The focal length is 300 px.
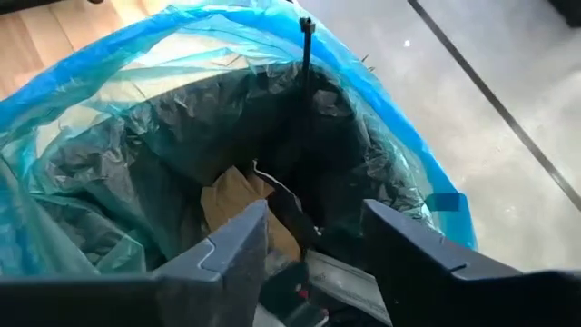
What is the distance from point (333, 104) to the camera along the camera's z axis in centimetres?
20.3

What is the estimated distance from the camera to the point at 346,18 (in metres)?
1.75

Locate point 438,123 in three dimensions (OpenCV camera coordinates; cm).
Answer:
(84.7, -22.7, 166.9)

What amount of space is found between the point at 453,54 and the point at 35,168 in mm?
2215

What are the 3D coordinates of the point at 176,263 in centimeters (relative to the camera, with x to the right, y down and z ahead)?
(-2.4, 2.1, 6.0)

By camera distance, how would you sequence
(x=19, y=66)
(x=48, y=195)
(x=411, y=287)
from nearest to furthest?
1. (x=411, y=287)
2. (x=48, y=195)
3. (x=19, y=66)

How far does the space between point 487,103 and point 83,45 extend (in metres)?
2.07

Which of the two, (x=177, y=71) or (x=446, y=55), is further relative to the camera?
(x=446, y=55)

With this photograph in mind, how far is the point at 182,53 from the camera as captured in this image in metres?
0.18

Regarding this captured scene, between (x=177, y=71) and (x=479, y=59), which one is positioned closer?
(x=177, y=71)

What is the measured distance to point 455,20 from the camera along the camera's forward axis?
6.543 ft

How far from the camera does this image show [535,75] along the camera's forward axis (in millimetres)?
2013

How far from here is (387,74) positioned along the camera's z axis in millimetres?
1690

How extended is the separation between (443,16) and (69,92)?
2362 mm

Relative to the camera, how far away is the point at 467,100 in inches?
70.22

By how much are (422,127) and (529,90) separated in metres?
0.97

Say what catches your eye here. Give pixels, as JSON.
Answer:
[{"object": "silvery wrapper", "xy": [338, 283]}]

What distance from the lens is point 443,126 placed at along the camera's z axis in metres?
1.67
